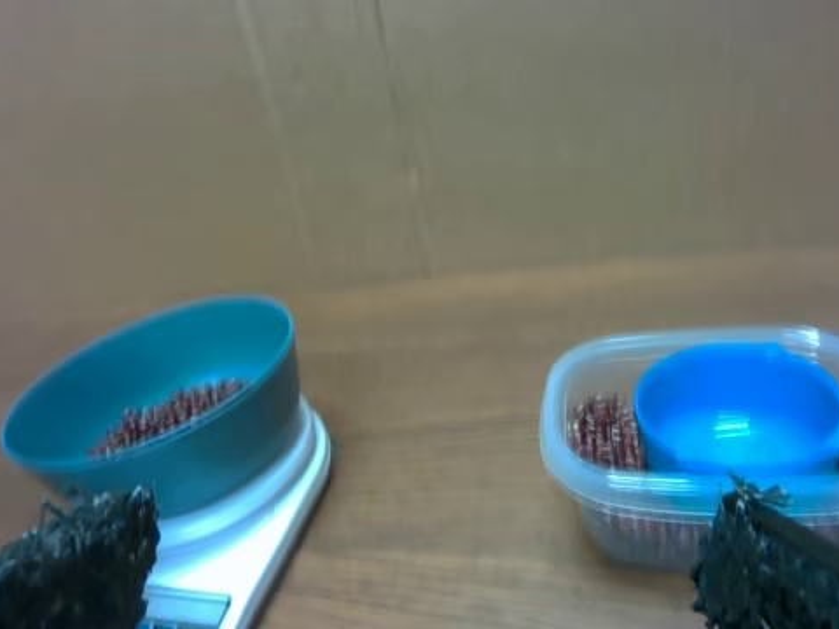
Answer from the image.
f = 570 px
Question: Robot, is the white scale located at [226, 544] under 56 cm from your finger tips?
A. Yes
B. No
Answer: A.

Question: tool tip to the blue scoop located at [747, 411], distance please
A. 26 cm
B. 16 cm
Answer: A.

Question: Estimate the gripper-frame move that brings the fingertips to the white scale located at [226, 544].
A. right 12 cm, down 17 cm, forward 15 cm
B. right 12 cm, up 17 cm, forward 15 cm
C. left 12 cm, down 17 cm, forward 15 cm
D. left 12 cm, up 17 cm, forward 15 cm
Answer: C.

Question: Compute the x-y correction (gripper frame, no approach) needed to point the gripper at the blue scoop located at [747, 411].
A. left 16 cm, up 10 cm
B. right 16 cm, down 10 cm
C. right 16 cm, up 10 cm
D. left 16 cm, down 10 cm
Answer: B.

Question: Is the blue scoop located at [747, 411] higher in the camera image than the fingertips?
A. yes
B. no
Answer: A.

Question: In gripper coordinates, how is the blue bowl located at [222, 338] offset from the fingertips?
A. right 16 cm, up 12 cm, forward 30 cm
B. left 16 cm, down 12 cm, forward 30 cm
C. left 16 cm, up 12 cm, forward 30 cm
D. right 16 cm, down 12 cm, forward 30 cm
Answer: B.

